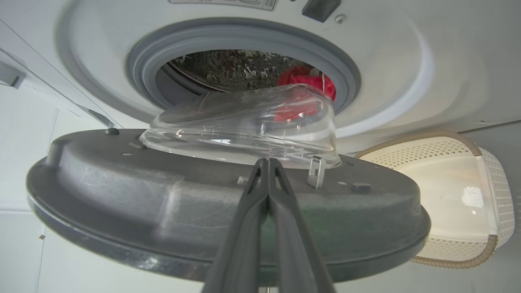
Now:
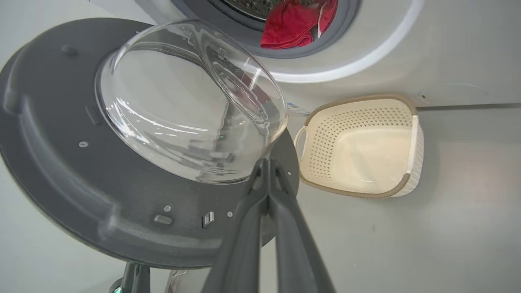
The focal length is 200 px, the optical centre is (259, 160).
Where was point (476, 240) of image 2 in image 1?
out of view
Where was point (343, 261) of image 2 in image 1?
out of view
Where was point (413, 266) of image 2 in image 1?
out of view
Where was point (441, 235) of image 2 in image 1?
out of view
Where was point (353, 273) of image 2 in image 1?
out of view
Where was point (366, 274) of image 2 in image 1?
out of view
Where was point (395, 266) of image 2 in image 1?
out of view
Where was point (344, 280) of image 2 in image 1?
out of view
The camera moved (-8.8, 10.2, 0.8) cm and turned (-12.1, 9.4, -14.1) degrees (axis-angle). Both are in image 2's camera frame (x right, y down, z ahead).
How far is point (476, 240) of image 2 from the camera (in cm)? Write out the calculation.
Match in image 1: out of view, so can't triangulate
Depth by eye: about 33.7 cm
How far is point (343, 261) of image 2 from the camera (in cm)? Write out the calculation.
Match in image 1: out of view, so can't triangulate
Depth by eye: about 53.0 cm
